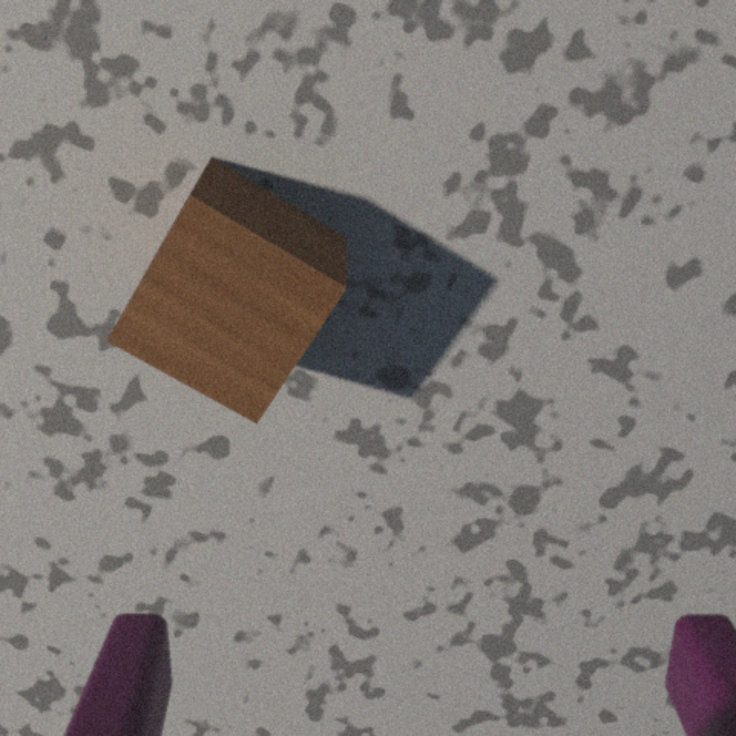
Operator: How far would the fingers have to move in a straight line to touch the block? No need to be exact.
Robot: 10 centimetres
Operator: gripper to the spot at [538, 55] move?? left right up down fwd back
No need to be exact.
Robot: 3 centimetres to the right, 5 centimetres up and 13 centimetres forward
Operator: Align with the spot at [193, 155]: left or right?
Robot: Left
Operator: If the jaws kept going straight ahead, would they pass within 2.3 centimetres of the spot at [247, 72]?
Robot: No
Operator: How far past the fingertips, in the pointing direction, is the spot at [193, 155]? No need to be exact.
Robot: 13 centimetres
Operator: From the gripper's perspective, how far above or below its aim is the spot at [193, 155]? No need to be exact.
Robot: 3 centimetres up
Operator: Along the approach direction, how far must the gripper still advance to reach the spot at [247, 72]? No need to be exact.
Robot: 13 centimetres
